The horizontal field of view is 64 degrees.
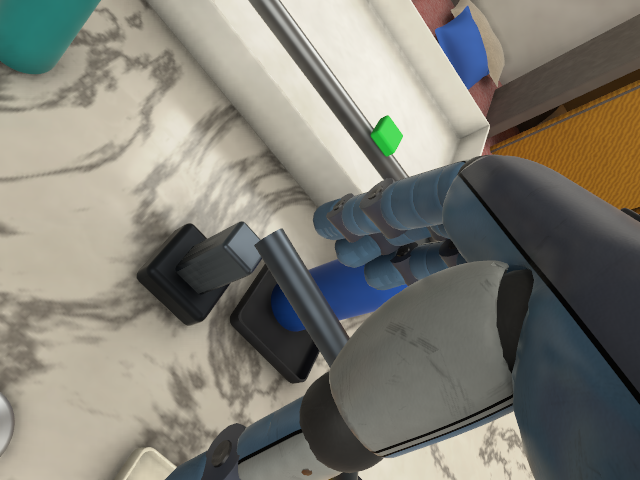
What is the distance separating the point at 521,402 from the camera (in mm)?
71

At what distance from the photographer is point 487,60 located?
2.407 meters

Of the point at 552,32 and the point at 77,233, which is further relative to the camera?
the point at 552,32

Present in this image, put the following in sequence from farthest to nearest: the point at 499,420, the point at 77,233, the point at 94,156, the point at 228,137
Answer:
the point at 499,420, the point at 228,137, the point at 94,156, the point at 77,233

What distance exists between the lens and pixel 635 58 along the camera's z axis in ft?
6.711

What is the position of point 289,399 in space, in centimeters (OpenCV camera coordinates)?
(-3.6, 18.9, 60.7)

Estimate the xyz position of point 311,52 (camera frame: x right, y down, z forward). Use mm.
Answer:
(-8, -181, 495)

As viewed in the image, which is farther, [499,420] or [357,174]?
[499,420]

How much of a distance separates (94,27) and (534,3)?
2.610m

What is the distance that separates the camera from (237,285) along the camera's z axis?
23.71 inches

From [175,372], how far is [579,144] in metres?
2.296

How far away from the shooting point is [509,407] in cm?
7.9

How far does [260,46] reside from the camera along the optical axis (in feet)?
2.473

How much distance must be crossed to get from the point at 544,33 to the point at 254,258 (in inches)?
107.76

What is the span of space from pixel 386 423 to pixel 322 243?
64.7cm

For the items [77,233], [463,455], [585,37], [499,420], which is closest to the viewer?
[77,233]

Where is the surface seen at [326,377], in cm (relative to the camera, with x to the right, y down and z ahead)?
(0.1, 2.6, 9.8)

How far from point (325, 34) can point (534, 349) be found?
0.901 meters

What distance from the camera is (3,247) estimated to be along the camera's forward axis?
438mm

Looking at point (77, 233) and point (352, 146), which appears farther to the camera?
point (352, 146)

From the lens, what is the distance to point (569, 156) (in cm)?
236.3

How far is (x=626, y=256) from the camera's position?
2.67 inches

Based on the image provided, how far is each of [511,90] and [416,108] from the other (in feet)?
6.049
